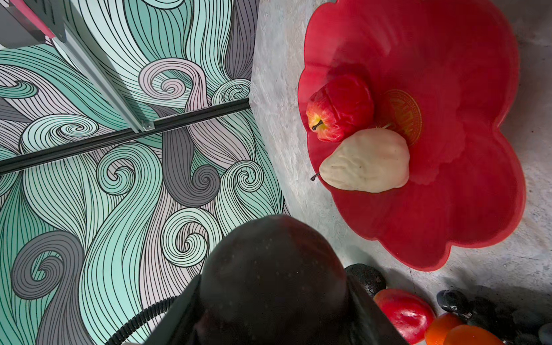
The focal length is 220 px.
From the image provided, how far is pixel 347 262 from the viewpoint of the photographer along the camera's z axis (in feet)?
1.502

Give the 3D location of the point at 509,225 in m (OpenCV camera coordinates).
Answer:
(0.130, 0.027, 0.128)

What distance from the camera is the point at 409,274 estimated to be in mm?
300

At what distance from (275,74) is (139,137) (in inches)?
21.60

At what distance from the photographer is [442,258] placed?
17.9 cm

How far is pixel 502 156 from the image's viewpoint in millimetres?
126

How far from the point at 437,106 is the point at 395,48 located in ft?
0.216

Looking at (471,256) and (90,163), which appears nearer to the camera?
(471,256)

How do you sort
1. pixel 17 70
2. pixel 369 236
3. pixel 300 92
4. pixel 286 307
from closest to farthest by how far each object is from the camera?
pixel 286 307
pixel 369 236
pixel 300 92
pixel 17 70

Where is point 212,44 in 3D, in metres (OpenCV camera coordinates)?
(-0.168, -0.318, 0.574)

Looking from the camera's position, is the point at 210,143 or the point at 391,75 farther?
the point at 210,143

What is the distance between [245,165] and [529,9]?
74.3 centimetres

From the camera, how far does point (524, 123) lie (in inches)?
5.75

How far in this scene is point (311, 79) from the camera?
294 millimetres

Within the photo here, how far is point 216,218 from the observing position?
0.757 m

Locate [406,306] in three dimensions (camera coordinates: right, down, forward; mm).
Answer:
(157, 150, 282)

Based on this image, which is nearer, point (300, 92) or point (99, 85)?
point (300, 92)

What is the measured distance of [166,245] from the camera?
0.709 metres

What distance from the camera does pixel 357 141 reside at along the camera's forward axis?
22.4cm

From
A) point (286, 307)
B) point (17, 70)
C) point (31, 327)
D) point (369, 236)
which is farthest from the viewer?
point (31, 327)

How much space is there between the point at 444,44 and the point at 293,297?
7.72 inches

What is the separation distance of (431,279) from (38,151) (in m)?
1.021

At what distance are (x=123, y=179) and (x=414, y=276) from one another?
81.2 cm
